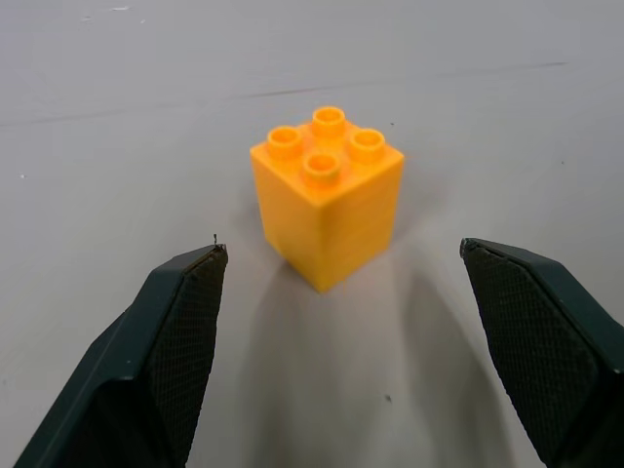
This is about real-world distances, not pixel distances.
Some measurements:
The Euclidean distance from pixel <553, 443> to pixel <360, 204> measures 2.6 inches.
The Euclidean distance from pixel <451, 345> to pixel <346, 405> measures 1.4 inches.
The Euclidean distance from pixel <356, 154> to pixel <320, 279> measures 1.5 inches.
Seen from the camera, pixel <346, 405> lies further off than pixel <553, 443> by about 1.5 inches.
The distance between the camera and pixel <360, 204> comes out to 4.2 inches.
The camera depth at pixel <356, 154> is 4.1 inches.
